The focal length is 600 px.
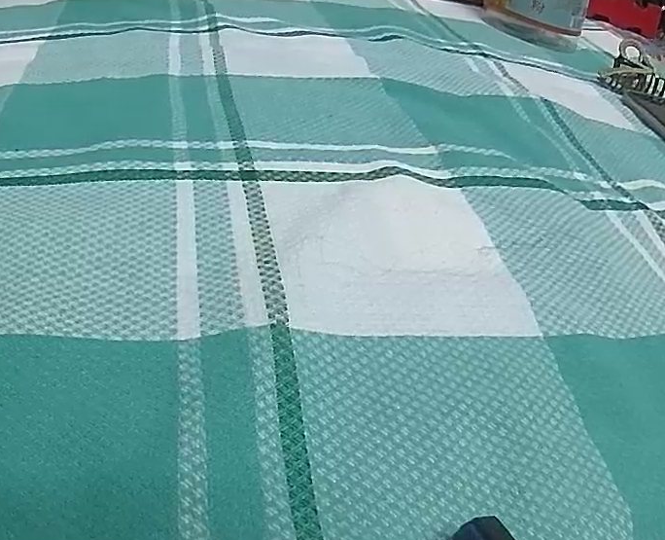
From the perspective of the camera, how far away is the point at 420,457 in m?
0.127

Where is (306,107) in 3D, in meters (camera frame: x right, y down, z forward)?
(-0.009, -0.072, 0.260)

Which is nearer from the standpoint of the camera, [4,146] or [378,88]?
[4,146]

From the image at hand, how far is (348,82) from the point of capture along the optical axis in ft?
0.952

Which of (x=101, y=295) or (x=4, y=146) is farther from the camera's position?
(x=4, y=146)

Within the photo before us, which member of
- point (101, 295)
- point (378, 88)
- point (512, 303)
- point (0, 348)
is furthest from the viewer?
point (378, 88)

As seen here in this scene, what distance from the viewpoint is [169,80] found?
266mm

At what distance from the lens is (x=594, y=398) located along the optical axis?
15.2 centimetres

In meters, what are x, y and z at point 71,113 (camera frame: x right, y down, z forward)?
(-0.106, -0.069, 0.230)

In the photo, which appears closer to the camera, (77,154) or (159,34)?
(77,154)

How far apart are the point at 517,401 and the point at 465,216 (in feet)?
0.266

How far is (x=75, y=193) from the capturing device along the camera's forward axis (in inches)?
7.25

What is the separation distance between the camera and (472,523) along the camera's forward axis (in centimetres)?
10.5

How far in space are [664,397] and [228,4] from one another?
360mm

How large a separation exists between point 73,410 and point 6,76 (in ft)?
0.721

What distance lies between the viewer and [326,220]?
19.1 centimetres

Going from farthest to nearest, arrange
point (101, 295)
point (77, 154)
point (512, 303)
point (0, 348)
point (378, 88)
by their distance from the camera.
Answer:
1. point (378, 88)
2. point (77, 154)
3. point (512, 303)
4. point (101, 295)
5. point (0, 348)

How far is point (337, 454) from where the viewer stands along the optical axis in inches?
4.87

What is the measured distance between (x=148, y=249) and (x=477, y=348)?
96 mm

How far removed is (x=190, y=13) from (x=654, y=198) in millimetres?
295

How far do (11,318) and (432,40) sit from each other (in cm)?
33.4

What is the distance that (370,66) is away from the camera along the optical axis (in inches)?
12.38

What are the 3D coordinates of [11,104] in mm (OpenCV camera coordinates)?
(-138, -79, 233)
